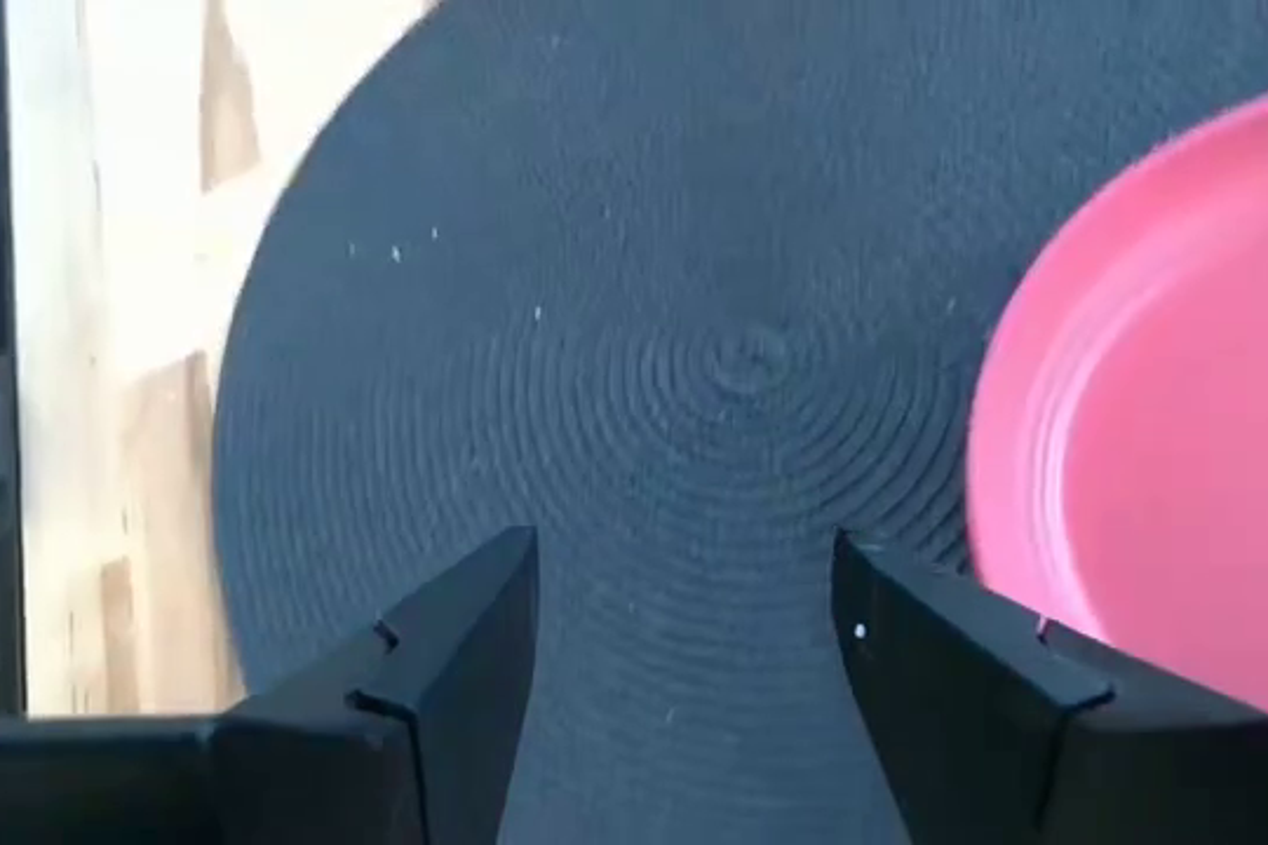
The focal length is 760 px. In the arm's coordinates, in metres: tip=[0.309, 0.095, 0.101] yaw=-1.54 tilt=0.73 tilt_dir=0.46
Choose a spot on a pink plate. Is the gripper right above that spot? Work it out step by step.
Pink plate: pixel (1163, 435)
Spot straight below the gripper: (796, 597)
Error right in the picture ≈ 0.086 m
Error up in the picture ≈ 0.034 m
Picture right, in the arm's axes = (cos(yaw), sin(yaw)) = (cos(-1.54), sin(-1.54)) = (0.031, -1.000)
Picture up, in the arm's axes = (-sin(yaw), cos(yaw)) = (1.000, 0.031)
Move = error right · picture right + error up · picture up = 0.086 · (0.031, -1.000) + 0.034 · (1.000, 0.031) = (0.037, -0.085) m
Target = tip + move = (0.309, 0.095) + (0.037, -0.085) = (0.346, 0.010) m
Length of the move = √(0.037² + (-0.085)²) = 0.093 m
Lined up (within 0.02 m)? 0.093 ≥ 0.02, so no
